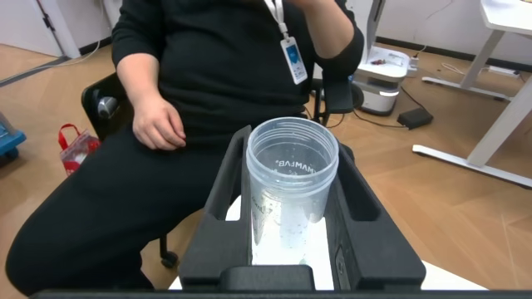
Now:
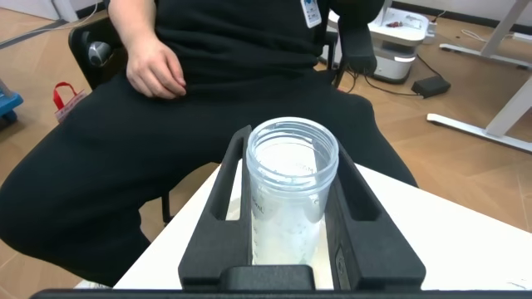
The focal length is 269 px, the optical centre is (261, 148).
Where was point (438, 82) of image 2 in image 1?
[421, 114]
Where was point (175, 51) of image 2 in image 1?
[176, 106]
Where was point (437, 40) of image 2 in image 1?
[419, 73]
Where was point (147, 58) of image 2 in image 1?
[152, 116]
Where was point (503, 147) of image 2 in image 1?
[484, 176]
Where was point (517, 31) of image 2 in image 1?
[492, 65]
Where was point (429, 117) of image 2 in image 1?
[414, 148]
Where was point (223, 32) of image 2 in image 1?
[219, 92]
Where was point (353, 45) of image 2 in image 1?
[335, 96]
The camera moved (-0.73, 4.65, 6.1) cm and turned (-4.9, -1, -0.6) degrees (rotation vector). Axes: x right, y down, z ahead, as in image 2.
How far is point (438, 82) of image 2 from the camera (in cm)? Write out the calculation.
Same point in image 1: (421, 114)
Lens distortion: small
Without the rotation = (421, 114) rotated by (4.9, 1, 0.6) degrees = (430, 92)
Shift in y = 92 - 82 = 10 px
Pixels from centre = 92 - 148 = -56 px
Depth = (focal length × move down - pixels from centre × move ahead) / shift = (269 × 4.65 - (-56) × 6.1) / 10 = (1250.85 - (-341.6)) / 10 = 1592.45 / 10 = 159.2 cm
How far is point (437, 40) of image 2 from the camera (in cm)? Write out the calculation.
Same point in image 1: (419, 73)
Lens distortion: small
Without the rotation = (419, 73) rotated by (4.9, 1, 0.6) degrees = (431, 48)
Shift in y = 48 - 40 = 8 px, too small to triangulate
Depth ≈ 211.8 cm
